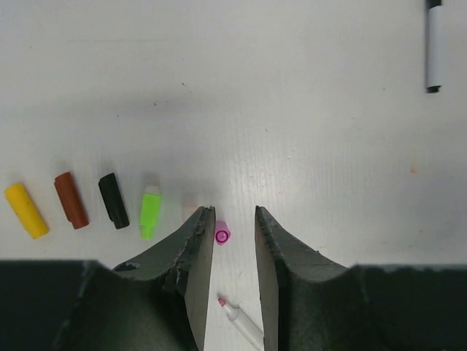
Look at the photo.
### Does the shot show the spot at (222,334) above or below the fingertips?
below

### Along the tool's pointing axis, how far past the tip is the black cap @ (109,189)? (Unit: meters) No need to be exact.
0.05 m

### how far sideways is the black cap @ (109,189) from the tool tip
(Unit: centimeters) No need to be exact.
9 cm to the left

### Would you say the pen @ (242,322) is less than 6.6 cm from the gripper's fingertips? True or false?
false

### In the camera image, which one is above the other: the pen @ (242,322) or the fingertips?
the fingertips

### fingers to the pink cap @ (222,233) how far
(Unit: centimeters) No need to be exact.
6 cm

